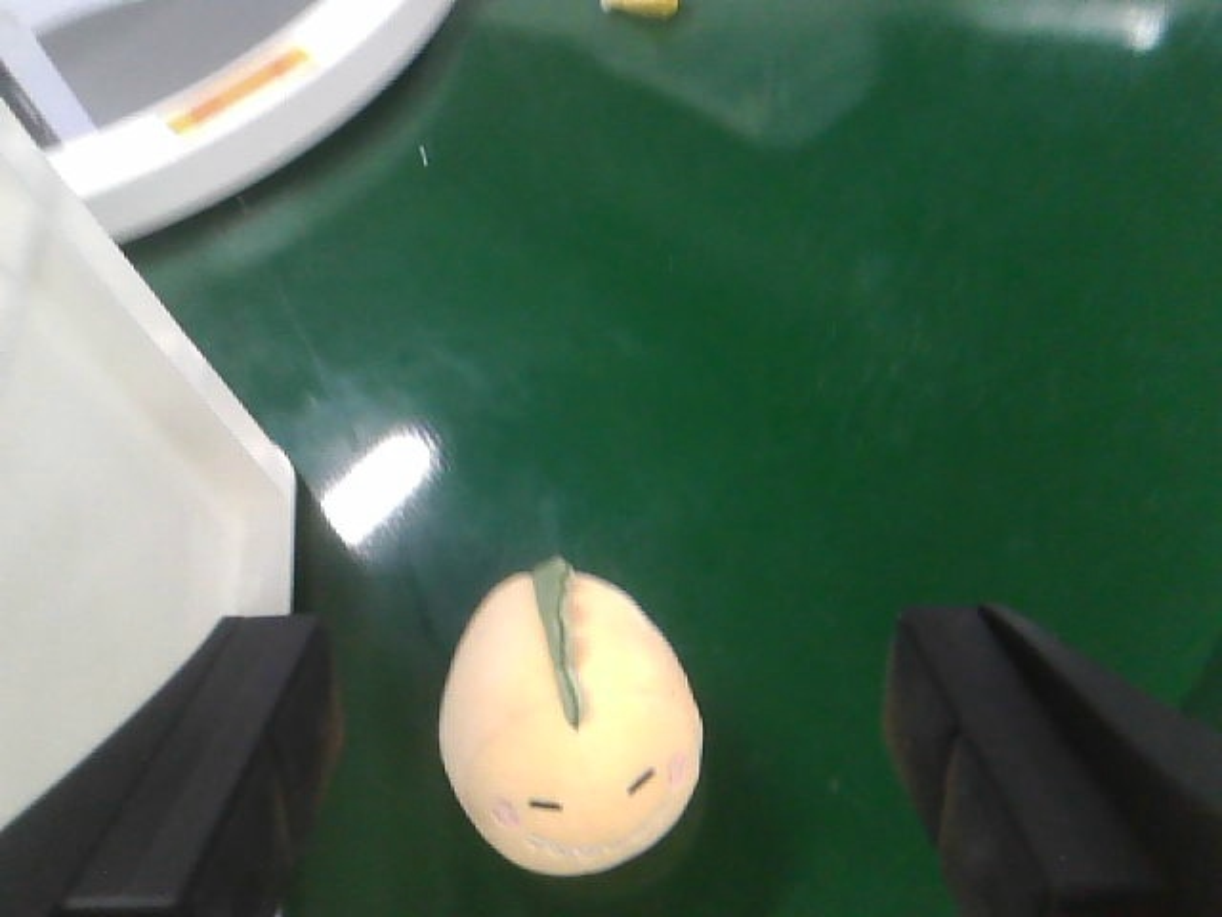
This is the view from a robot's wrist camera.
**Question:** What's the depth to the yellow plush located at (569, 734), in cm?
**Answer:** 25.6 centimeters

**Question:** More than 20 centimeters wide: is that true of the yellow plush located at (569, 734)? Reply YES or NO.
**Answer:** NO

